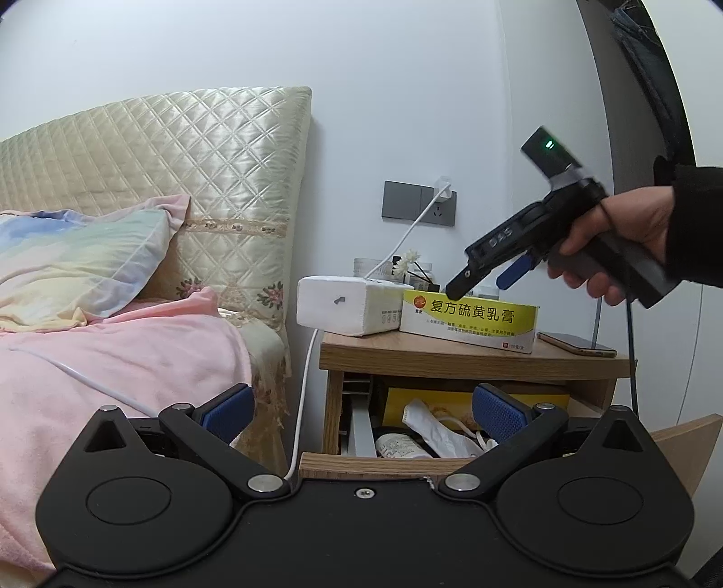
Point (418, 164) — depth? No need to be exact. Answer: Point (418, 164) sits about 734 mm away.
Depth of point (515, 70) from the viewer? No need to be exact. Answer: 702 mm from the camera.
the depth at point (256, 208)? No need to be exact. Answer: Roughly 589 mm.
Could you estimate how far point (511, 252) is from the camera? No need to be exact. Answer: Estimated at 242 mm.
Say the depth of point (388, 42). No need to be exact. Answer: Roughly 695 mm.
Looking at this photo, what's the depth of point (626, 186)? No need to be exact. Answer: About 739 mm from the camera.
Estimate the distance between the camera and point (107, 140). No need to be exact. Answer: That's 537 mm.
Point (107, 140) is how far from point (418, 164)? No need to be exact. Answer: I'd say 750 mm.
